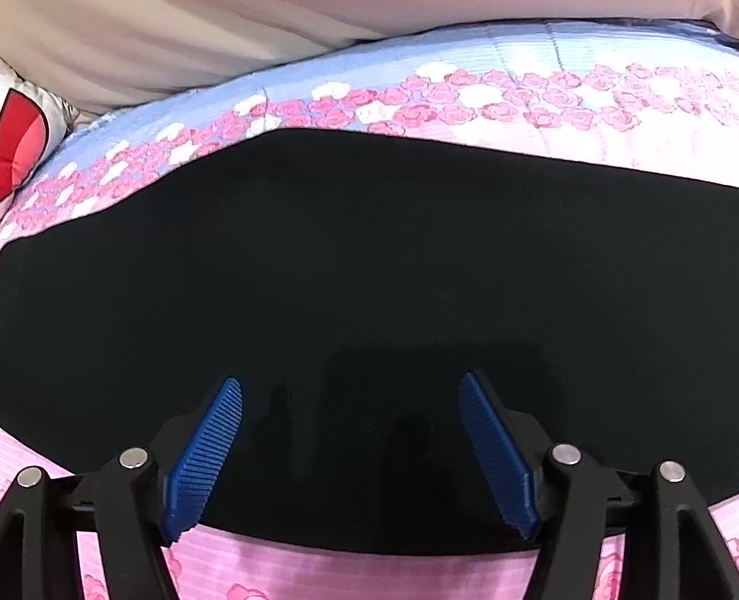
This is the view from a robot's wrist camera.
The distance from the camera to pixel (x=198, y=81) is 409 millimeters.
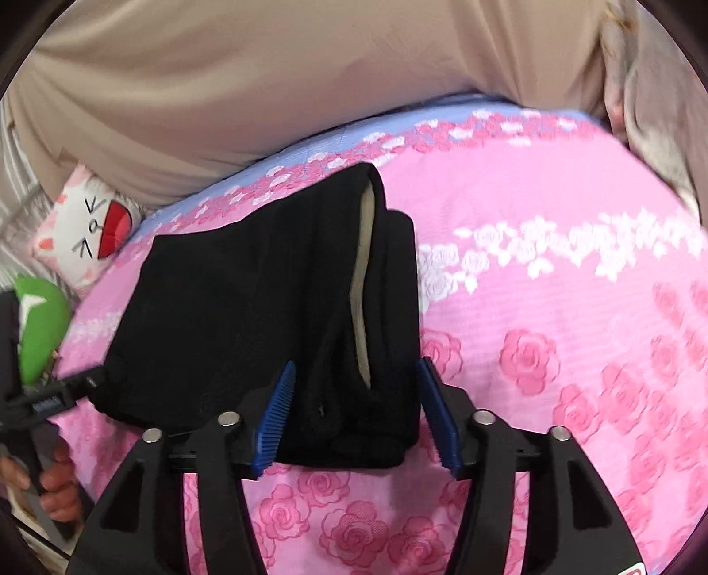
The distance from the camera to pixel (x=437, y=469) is 103 millimeters.
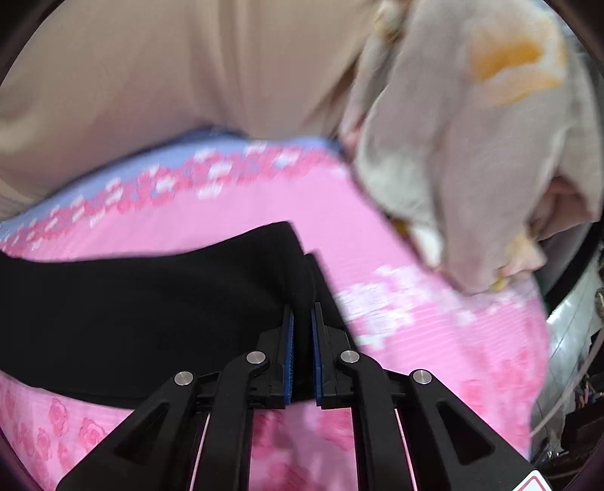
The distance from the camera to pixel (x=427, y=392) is 54 millimeters.
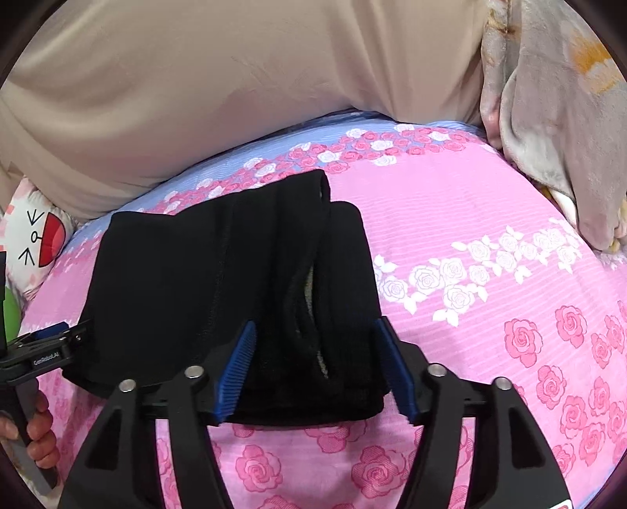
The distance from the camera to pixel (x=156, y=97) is 271 millimeters.
